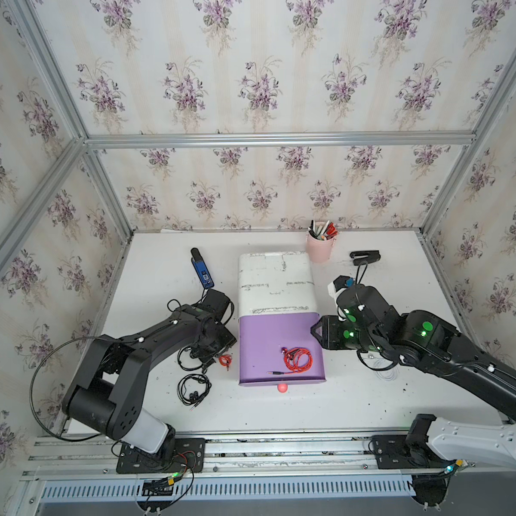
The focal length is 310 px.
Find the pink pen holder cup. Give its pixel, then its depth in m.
(321, 237), 1.044 m
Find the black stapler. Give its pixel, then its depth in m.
(370, 256), 1.130 m
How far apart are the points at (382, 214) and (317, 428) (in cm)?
81.7
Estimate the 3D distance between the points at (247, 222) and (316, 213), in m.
0.271
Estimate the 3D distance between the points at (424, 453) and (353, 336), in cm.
31.7
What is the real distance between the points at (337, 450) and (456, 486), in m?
0.269
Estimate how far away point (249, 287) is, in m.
0.787
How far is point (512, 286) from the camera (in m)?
0.867
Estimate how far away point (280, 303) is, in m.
0.775
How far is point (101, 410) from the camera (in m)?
0.439
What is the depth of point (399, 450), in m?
0.752
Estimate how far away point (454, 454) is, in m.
0.595
